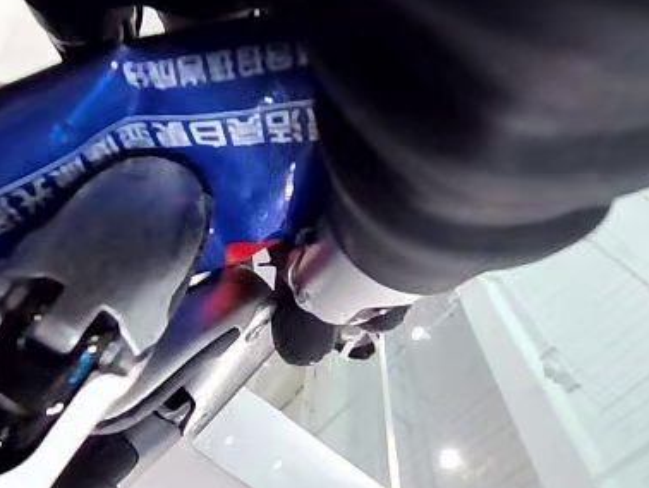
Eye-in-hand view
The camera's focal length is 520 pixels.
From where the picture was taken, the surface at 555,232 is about 7 cm away.
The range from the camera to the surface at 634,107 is 5 cm.
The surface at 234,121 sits 7 cm from the camera.
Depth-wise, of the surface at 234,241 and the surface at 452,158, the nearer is the surface at 452,158.
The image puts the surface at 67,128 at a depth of 7 cm.
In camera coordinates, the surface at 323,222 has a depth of 8 cm.
